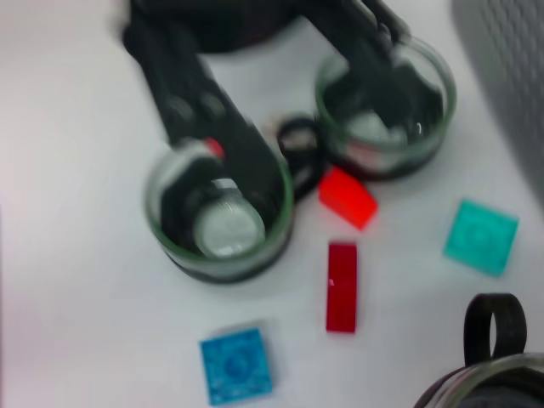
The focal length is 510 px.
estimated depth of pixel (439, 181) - 30.9 cm
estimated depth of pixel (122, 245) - 30.1 cm
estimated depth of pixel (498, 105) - 29.5 cm
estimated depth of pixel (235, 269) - 25.7 cm
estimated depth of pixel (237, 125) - 19.3 cm
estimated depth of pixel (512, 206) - 29.8 cm
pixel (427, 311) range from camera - 27.7 cm
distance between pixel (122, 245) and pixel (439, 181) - 19.0 cm
